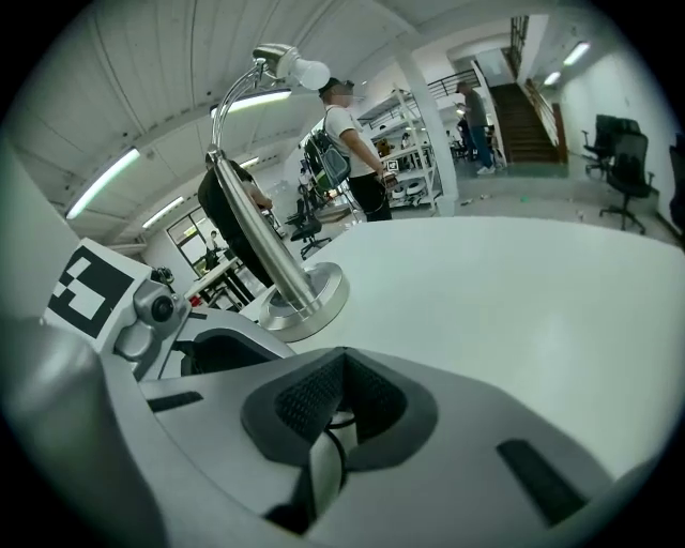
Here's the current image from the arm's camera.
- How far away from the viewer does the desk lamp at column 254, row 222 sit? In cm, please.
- Approximately 17.6 cm.
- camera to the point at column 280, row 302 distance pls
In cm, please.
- Approximately 22.9 cm.
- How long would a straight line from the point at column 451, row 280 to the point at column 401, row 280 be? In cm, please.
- Approximately 6.3 cm.
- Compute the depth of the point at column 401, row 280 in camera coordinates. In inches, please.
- Approximately 8.3 in.
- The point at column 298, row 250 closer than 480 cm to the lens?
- Yes.
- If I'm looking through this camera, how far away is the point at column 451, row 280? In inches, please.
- Approximately 6.7 in.
